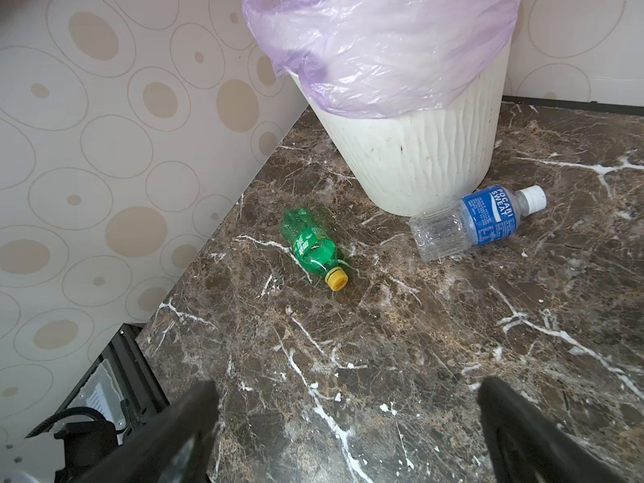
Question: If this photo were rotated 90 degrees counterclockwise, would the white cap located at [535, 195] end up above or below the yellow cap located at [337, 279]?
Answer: Above.

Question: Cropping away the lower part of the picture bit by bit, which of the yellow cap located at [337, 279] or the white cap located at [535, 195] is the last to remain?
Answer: The white cap.

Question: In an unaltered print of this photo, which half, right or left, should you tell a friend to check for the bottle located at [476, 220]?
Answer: Right.

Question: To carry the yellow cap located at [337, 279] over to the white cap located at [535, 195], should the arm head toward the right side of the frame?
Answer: Yes.

